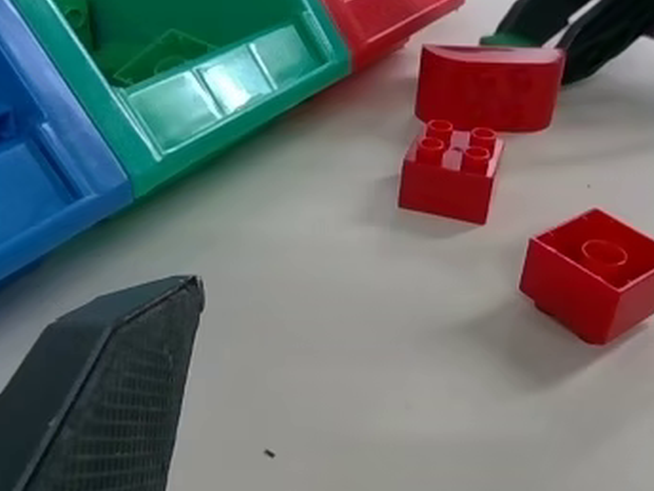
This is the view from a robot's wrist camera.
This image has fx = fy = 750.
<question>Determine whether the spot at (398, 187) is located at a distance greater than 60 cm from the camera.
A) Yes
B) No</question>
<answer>B</answer>
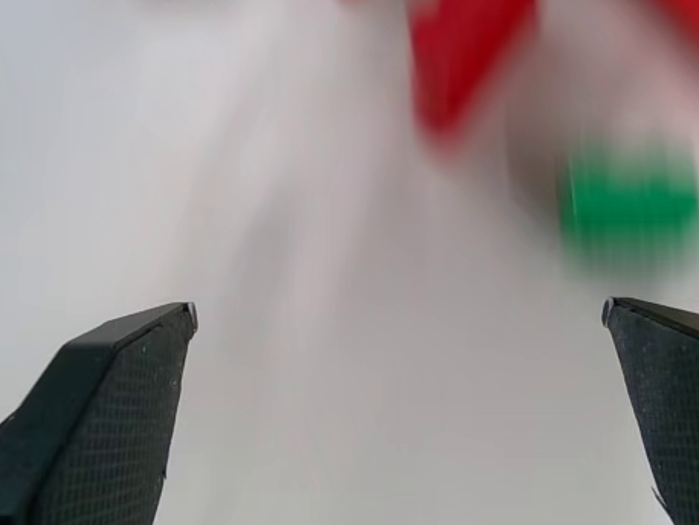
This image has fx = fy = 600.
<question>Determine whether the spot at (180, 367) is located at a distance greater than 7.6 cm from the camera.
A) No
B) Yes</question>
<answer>B</answer>
